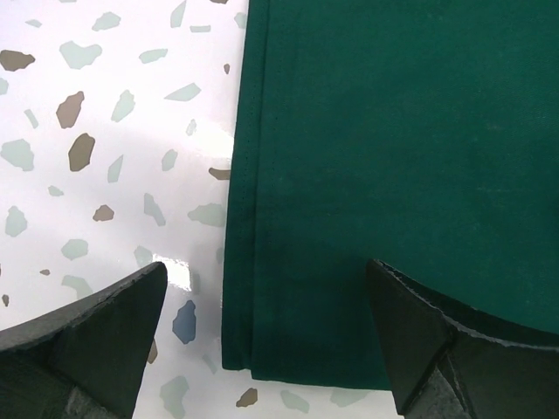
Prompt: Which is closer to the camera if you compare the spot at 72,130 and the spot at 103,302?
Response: It's the spot at 103,302.

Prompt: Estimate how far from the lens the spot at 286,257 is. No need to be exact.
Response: The spot at 286,257 sits about 16 centimetres away.

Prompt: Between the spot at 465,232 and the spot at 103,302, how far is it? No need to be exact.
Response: They're about 15 centimetres apart.

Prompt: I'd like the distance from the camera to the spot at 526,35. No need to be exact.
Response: The depth is 16 centimetres.

